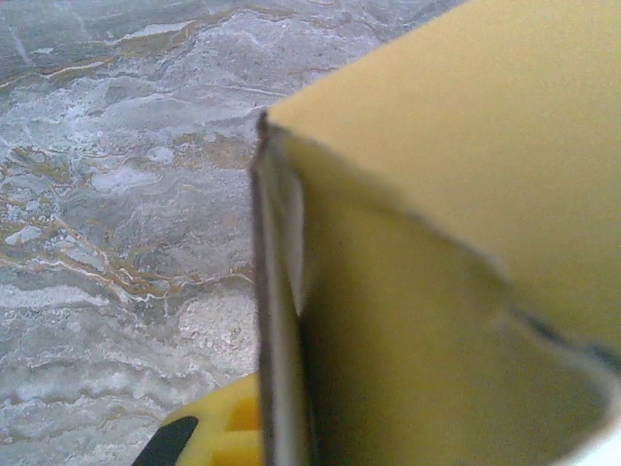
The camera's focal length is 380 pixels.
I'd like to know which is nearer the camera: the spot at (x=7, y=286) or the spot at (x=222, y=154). the spot at (x=7, y=286)
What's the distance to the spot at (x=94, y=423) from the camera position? about 21.5cm
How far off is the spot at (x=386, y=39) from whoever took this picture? about 42.1cm
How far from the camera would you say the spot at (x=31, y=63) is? about 22.6cm
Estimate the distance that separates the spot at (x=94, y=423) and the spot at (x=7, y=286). about 9.0cm
